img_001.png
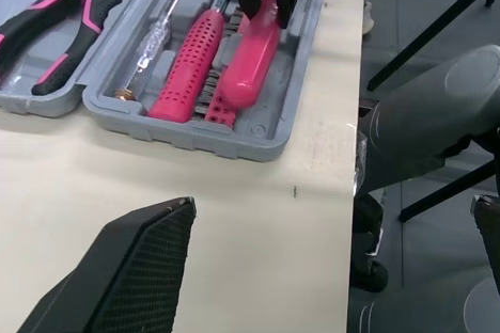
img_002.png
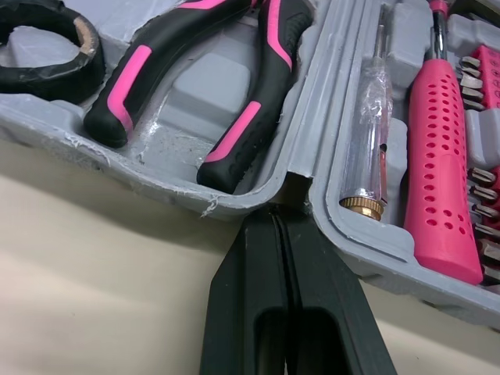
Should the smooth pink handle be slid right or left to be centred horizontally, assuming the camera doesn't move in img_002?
Left.
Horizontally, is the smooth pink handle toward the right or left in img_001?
Left.
